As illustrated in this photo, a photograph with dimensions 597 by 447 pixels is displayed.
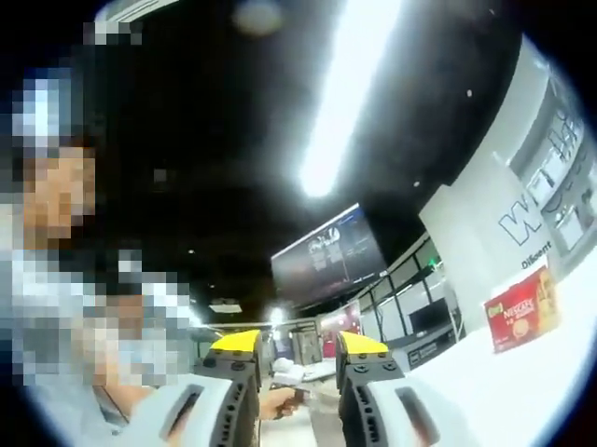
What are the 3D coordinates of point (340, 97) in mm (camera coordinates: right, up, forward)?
(307, 1066, 1160)

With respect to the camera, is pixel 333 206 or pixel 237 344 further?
pixel 333 206

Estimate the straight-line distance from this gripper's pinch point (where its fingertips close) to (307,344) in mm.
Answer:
5705

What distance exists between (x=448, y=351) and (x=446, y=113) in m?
2.266

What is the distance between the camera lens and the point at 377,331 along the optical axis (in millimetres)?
4146

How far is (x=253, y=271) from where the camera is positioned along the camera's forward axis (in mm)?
3507

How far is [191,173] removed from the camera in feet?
5.845

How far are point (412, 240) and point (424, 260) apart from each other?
18.47 inches

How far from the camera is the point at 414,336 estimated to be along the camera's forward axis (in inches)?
84.33

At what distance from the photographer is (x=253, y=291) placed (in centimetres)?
413.2

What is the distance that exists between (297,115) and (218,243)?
2091 millimetres

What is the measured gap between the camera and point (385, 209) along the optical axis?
8.637ft

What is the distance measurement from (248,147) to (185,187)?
88.3cm

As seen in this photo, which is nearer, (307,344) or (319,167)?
(319,167)

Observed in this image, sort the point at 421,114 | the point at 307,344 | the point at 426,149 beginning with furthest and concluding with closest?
1. the point at 307,344
2. the point at 426,149
3. the point at 421,114

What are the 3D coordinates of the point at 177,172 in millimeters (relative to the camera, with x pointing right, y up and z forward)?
(-1294, 724, 1724)

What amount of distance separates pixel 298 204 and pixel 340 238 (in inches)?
62.60

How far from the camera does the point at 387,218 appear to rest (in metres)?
2.808

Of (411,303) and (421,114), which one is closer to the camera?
(421,114)

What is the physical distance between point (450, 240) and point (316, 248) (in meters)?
2.357

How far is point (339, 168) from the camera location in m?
2.002

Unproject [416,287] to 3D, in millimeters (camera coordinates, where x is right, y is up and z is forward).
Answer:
(2409, -962, 3487)

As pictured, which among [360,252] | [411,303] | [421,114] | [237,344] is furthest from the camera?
[411,303]

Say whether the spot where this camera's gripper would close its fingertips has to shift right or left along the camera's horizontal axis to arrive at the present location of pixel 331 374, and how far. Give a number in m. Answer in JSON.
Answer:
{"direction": "right", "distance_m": 0.095}

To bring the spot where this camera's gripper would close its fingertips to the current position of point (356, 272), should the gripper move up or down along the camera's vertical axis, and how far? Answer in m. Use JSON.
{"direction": "down", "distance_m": 0.073}

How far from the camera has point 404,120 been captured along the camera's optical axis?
5.004 ft

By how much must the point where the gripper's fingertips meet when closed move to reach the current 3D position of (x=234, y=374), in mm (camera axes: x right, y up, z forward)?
(-36, 4, -68)
